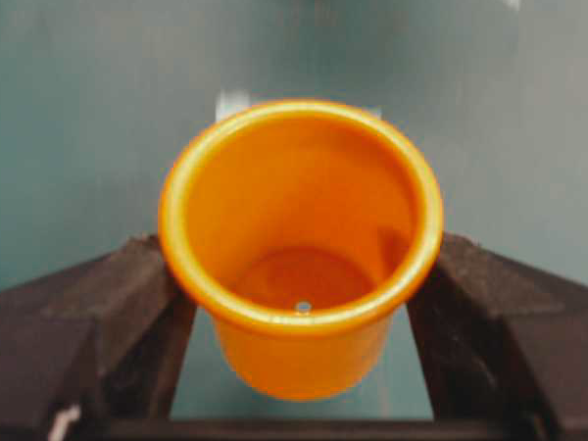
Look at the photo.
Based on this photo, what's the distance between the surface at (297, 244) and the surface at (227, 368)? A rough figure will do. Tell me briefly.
Roughly 64 millimetres.

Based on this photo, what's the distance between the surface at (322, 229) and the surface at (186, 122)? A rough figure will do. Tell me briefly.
Roughly 101 millimetres.

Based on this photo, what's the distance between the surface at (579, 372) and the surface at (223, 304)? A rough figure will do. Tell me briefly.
Roughly 58 millimetres.

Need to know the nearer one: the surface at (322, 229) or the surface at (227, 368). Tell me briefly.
Looks like the surface at (322, 229).

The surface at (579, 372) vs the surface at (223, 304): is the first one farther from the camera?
Nope

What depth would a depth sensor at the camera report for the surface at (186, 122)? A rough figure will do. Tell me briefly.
Estimated at 240 millimetres.

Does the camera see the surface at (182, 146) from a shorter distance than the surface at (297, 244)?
Nope

